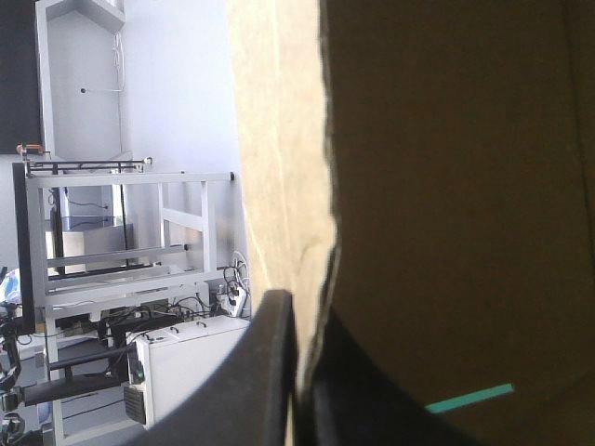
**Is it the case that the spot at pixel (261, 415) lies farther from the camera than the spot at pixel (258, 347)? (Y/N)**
N

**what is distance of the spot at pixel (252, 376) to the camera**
7.7cm

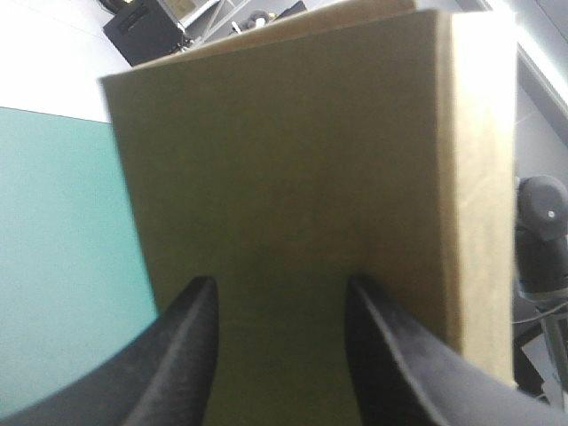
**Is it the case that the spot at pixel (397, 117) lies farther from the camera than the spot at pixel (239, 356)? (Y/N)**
N

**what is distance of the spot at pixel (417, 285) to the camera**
11.0cm

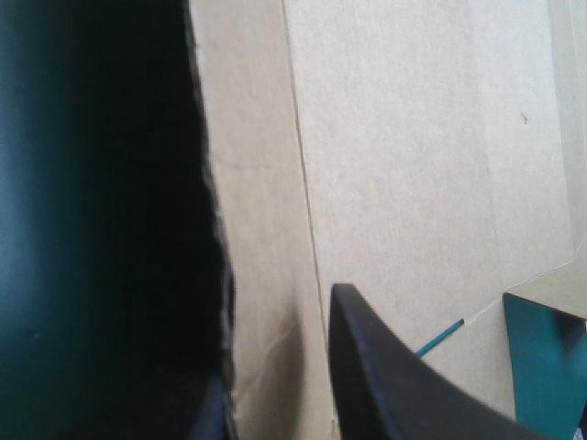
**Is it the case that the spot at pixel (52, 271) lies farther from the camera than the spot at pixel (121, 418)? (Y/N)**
Y

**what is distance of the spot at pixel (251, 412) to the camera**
8.7cm

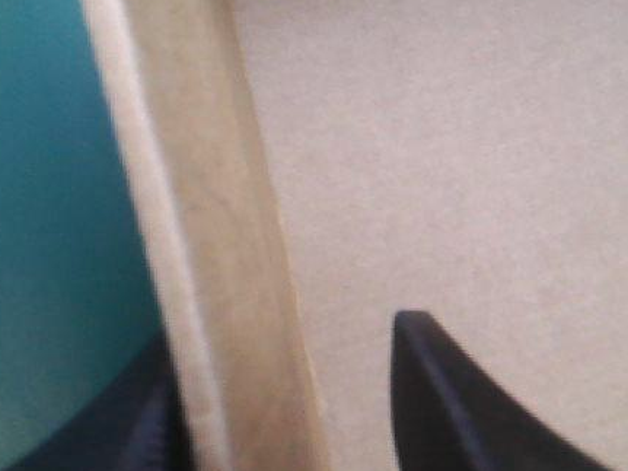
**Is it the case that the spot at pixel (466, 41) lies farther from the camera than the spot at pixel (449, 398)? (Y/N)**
Y

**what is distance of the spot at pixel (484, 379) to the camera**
9.5cm

